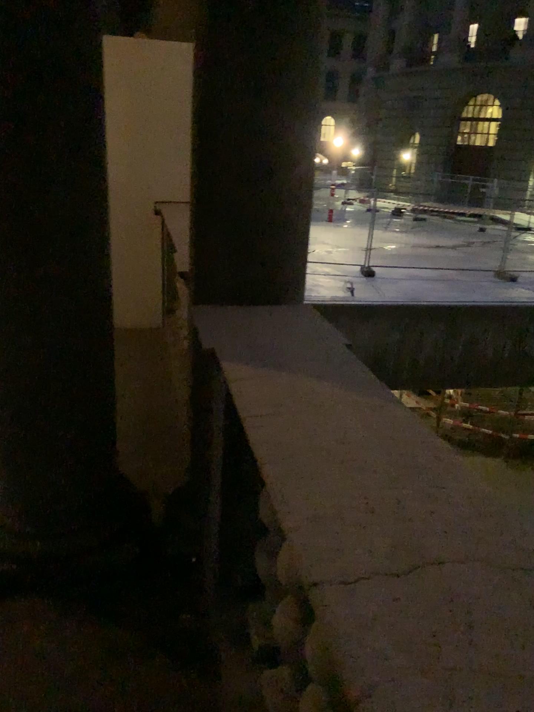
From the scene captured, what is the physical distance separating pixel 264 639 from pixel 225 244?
114 centimetres

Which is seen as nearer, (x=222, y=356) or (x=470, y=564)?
(x=470, y=564)

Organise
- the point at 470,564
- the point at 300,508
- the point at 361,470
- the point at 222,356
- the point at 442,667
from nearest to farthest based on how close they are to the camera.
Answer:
the point at 442,667 < the point at 470,564 < the point at 300,508 < the point at 361,470 < the point at 222,356

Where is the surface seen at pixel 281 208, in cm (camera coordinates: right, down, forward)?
(5, -44, 186)

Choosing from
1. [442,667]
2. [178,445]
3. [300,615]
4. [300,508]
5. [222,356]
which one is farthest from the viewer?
[178,445]

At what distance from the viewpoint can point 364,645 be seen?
611 mm

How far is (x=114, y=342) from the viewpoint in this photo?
4.34 metres

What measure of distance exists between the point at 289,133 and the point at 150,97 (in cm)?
285

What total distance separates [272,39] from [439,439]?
1240mm

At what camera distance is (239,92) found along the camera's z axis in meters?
1.72

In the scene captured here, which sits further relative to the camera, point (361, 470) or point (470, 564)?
point (361, 470)

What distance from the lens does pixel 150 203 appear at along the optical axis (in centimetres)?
443

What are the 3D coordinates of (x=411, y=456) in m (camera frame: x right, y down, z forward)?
(0.24, 0.18, 0.99)

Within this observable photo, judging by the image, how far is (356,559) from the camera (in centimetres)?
73

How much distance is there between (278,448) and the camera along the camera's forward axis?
3.26 feet

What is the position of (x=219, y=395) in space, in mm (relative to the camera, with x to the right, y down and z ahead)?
(-150, 152, 1913)

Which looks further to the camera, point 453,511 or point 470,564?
point 453,511

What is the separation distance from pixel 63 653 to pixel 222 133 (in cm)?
163

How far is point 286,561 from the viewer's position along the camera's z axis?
121 cm

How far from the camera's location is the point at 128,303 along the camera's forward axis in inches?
182

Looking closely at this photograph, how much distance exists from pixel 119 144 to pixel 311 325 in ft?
10.5

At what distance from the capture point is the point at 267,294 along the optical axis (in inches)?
76.2

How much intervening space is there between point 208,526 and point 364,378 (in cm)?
102
